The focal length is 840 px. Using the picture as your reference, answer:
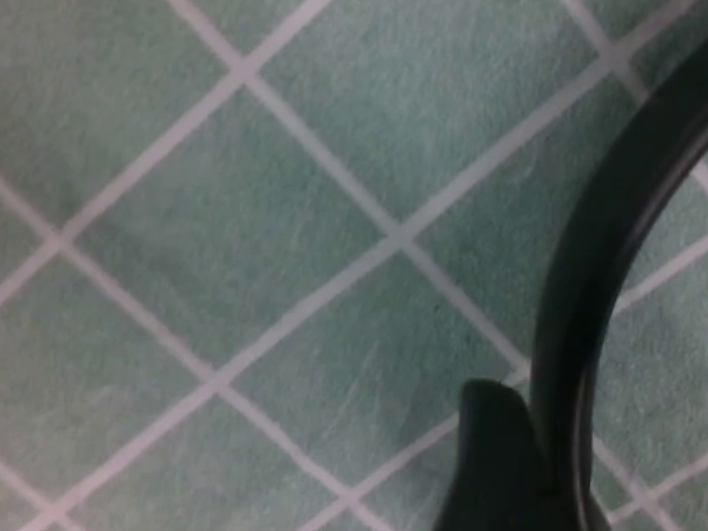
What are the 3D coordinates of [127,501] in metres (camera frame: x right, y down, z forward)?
(-0.040, 0.042, 0.152)

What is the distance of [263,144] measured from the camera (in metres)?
0.129

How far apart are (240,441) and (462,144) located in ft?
0.210

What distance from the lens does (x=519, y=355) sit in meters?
0.140

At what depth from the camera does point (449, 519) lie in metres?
0.081

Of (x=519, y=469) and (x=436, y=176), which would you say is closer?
(x=519, y=469)

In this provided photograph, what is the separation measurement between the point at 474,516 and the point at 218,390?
0.072 metres

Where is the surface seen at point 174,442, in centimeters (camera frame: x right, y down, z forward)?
(-3.1, 3.1, 14.8)

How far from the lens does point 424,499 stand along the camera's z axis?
0.151m

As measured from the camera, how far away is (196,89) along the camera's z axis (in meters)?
0.127

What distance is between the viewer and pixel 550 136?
0.127m

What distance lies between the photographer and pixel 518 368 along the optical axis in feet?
0.462

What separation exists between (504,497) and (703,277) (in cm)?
6.8

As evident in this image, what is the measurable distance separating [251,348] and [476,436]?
5.2cm

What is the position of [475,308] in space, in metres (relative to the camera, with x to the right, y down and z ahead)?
(0.020, 0.007, 0.137)

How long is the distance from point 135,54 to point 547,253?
6.9cm

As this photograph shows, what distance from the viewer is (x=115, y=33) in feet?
0.410

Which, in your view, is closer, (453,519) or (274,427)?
(453,519)

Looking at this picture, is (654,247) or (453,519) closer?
(453,519)

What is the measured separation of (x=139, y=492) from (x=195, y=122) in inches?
2.67

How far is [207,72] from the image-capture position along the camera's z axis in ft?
0.414
